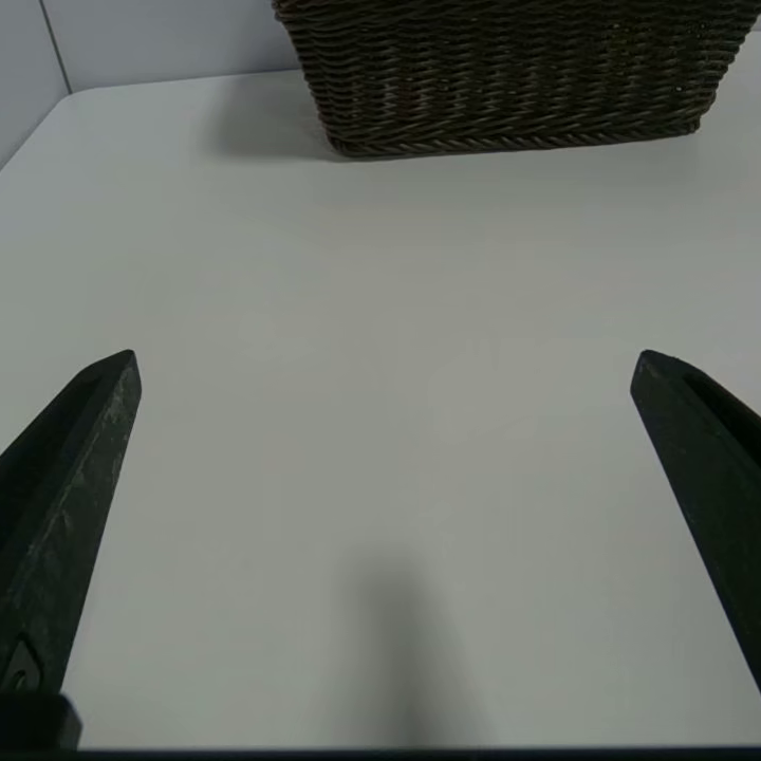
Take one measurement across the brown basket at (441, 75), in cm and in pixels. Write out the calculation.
True span ≈ 24.5 cm
Edge pixels: (305, 78), (720, 78)
Span in the image = 720 − 305 = 415 px
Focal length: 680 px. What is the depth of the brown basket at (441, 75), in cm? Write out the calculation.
Distance = focal length × true span / span in the image = 680 × 24.5 / 415 = 40.1 cm
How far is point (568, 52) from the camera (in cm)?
38.5
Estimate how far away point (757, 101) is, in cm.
45.9
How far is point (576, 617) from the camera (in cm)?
21.6
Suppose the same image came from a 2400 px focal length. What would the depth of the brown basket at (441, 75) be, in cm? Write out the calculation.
Distance = focal length × true span / span in the image = 2400 × 24.5 / 415 = 141.7 cm
